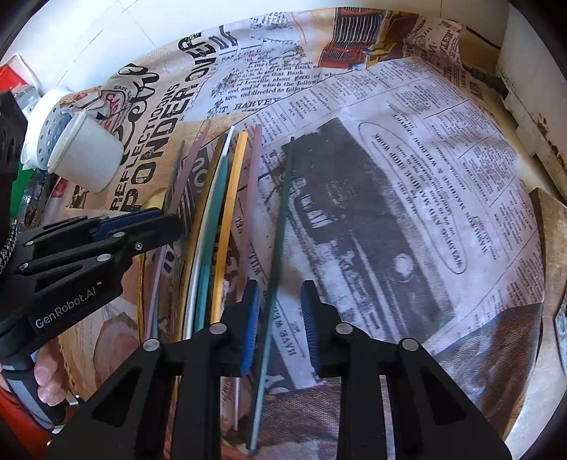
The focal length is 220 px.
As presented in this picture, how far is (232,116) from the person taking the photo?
0.186 meters

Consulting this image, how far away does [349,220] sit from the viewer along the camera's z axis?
0.427 feet

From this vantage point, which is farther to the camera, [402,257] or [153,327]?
[153,327]

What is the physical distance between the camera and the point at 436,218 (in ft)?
0.380

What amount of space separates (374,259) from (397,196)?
0.148ft

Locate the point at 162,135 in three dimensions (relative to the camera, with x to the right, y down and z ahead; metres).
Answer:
(-0.135, -0.115, 0.211)

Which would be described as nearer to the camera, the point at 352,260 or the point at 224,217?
the point at 352,260

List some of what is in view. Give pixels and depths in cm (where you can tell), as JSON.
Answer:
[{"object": "dark green chopstick", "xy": [280, 219], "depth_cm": 14.2}, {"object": "white cup", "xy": [89, 156]}, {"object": "wooden board", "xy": [553, 254]}, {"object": "perforated white lid", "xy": [46, 127]}]

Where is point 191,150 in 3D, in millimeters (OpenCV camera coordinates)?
(-82, -79, 187)

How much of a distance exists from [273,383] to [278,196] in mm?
124

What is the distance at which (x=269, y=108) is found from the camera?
0.579 ft

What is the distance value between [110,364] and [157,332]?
99mm

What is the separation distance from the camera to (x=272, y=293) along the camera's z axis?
130 millimetres

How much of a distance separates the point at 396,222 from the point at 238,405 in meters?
0.161

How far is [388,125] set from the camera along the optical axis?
0.142 m

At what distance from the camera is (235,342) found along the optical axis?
2.83 inches

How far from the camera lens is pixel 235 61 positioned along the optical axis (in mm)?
226

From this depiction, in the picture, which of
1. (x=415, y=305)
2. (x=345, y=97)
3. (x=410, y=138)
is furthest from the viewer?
(x=345, y=97)
